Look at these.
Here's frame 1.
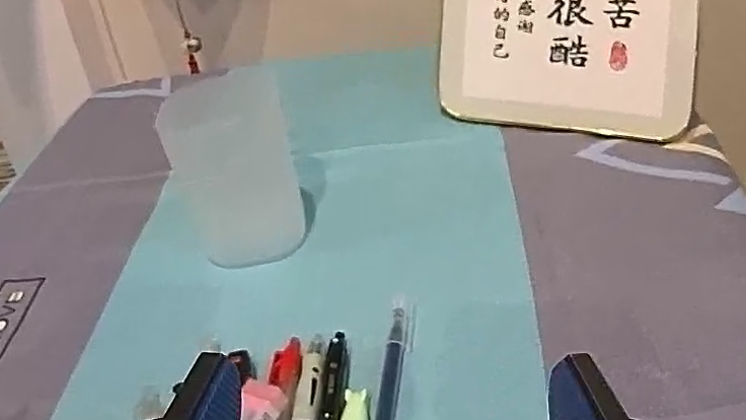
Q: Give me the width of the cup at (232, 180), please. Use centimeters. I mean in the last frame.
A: For the cup at (232, 180), the width is 6.8 centimeters.
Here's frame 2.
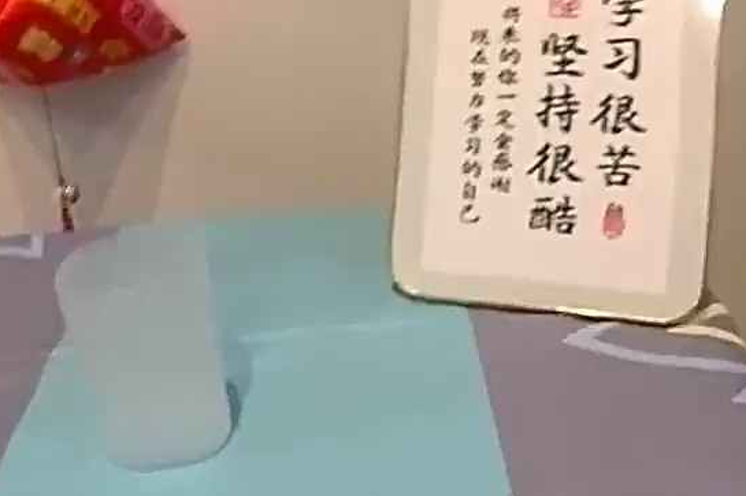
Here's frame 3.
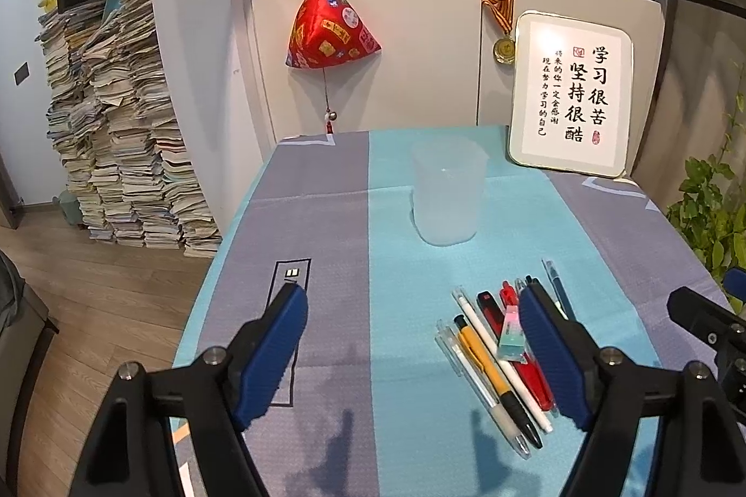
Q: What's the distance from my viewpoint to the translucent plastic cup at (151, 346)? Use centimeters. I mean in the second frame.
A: From the lens, the translucent plastic cup at (151, 346) is about 36.5 centimeters away.
